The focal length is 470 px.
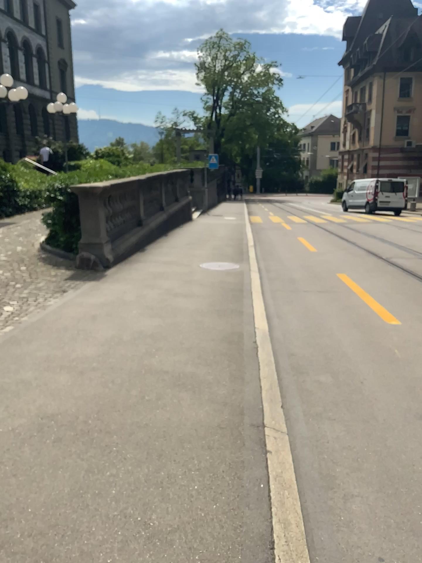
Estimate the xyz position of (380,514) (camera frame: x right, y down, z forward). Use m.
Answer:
(0.79, 1.10, 2.16)

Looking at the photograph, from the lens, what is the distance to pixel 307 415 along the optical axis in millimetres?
3086

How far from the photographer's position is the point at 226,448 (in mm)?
2543

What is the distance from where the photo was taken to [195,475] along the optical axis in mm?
2299

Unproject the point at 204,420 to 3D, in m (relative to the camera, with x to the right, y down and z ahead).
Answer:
(-0.03, 0.88, 2.85)

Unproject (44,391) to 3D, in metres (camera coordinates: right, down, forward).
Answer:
(-1.13, 0.79, 3.18)

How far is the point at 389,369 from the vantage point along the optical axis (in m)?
3.80

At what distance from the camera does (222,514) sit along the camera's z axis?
2.04 m

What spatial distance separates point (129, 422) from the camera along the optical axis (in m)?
2.79

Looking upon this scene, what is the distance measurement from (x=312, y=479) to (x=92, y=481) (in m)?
1.10

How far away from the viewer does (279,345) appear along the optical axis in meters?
4.25

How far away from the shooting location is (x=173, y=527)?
195 centimetres

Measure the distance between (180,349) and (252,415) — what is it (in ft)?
3.93

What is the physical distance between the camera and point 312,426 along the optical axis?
2.94 metres

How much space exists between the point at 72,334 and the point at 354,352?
2566mm

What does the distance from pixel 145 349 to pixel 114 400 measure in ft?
3.01

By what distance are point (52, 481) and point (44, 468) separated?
0.13m

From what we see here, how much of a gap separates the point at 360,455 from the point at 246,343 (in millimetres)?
1735
